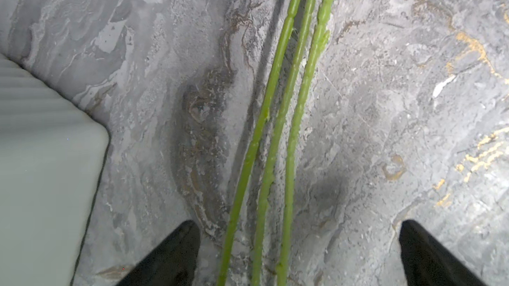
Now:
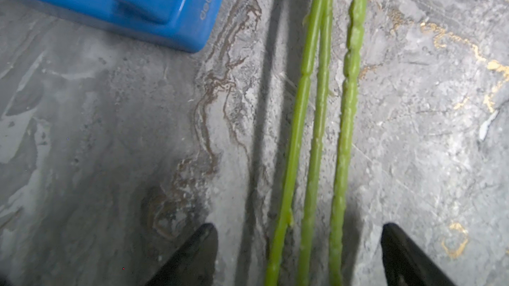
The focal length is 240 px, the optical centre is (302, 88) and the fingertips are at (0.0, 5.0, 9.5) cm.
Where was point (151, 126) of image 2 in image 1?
[194, 44]
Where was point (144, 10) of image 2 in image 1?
out of view
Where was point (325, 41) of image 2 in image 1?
out of view
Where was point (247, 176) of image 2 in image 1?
[251, 90]
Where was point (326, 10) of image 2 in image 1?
out of view
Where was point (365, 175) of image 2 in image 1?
[335, 106]
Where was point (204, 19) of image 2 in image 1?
out of view
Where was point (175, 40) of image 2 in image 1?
out of view
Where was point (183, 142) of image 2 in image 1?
[213, 58]
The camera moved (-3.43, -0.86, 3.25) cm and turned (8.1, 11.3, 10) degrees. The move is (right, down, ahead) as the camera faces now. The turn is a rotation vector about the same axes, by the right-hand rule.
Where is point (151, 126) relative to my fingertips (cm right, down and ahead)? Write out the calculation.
Match in image 1: (194, 44)
Lens distortion: small, but non-square pixels can throw off triangulation
Estimated depth ≈ 11.9 cm
Right of the camera = (x - centre x) × depth / focal length = (151 - 302) × 11.9 / 240 = -7.5 cm
Down from the camera = (y - centre y) × depth / focal length = (126 - 88) × 11.9 / 240 = 1.9 cm
Offset = (right, down, depth) - fingertips = (-7.5, 1.9, 11.9) - (0.0, 5.0, 9.5) = (-7.5, -3.1, 2.4) cm
Between the fingers? no
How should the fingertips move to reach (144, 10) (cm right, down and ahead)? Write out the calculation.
Match in image 1: out of view, so can't triangulate
Estimated depth ≈ 8.4 cm
Right of the camera ≈ -5.5 cm
Down from the camera ≈ -2.5 cm
Offset = (right, down, depth) - fingertips = (-5.5, -2.5, 8.4) - (0.0, 5.0, 9.5) = (-5.5, -7.5, -1.1) cm
Between the fingers? no
